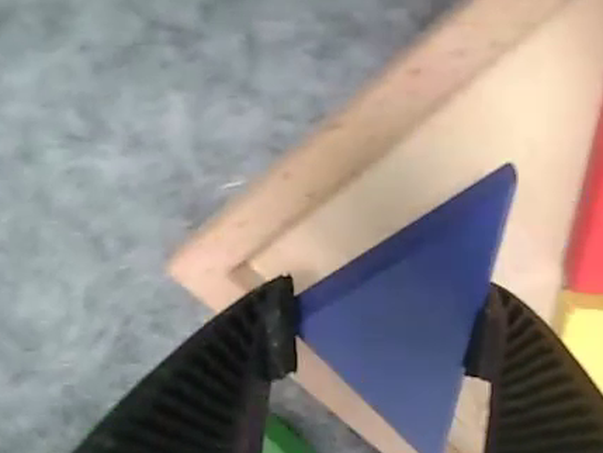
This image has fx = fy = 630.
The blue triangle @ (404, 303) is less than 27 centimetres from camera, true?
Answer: Yes
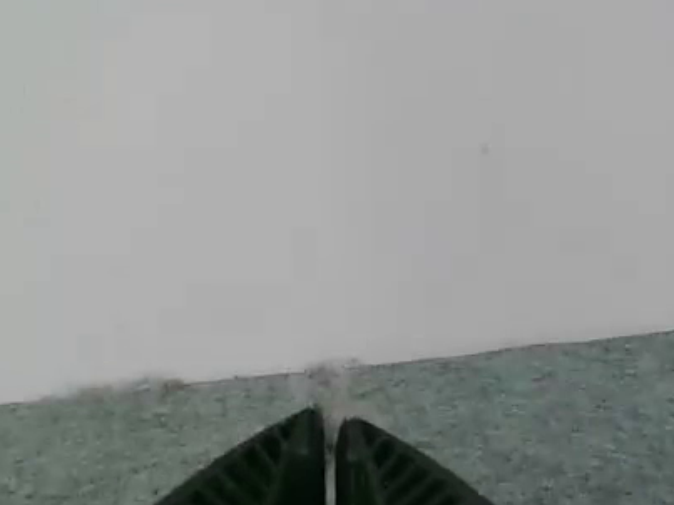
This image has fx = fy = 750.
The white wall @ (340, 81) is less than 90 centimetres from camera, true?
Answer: Yes
